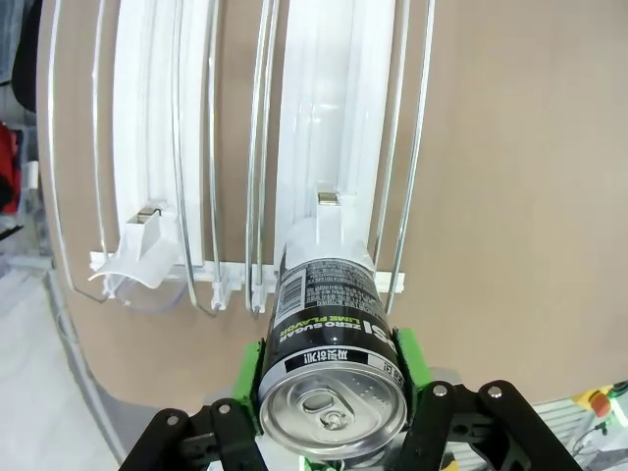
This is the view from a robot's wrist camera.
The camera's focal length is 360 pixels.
Order point <124, 421> and point <394, 137> by distance to the camera: which is closest?
=> Point <394, 137> is closer.
So how far away from us is point <149, 366> in this picture? Use centimeters.
=> I'd estimate 30.1 centimetres.
Quick one: depth of point <336, 414>? Use centimeters.
=> Point <336, 414> sits about 11.3 centimetres away.
